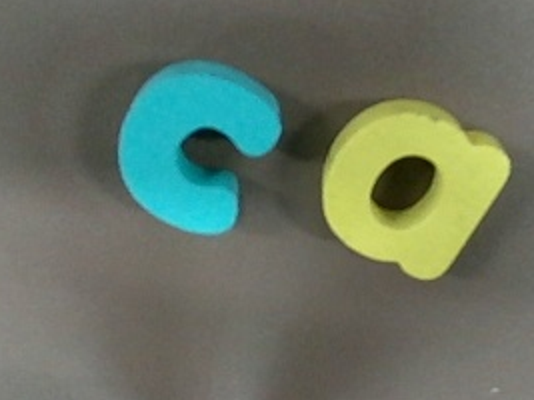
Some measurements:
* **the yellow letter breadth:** 1 inch
